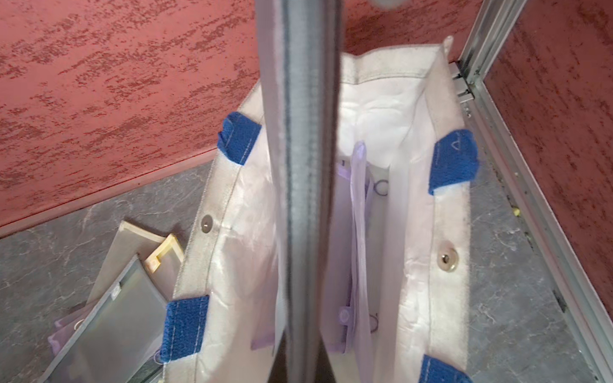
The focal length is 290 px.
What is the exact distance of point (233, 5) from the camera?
284 millimetres

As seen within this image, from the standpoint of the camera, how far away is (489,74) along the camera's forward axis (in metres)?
0.466

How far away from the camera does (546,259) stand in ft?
1.283

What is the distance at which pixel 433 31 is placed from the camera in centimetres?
40.7

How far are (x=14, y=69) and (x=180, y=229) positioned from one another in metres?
0.289

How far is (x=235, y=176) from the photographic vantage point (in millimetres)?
254

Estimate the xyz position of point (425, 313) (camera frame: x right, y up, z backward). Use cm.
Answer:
(8.3, -8.0, -20.7)

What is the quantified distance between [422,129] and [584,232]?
11.69 inches

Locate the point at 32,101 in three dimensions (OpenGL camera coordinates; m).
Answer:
(-0.329, 0.100, -0.321)

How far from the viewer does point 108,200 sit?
53.3 cm

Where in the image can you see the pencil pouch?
[305, 117]

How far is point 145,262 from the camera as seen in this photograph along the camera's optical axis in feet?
1.480

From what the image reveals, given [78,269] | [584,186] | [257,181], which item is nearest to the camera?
[257,181]

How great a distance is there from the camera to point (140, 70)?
1.061 ft

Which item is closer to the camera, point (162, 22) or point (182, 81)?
point (162, 22)

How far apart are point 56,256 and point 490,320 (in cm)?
72.2

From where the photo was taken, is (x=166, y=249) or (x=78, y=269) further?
(x=78, y=269)

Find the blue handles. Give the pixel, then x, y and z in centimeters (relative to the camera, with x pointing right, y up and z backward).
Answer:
(184, 325), at (-9.3, -9.5, -21.5)

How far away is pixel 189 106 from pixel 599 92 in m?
0.481
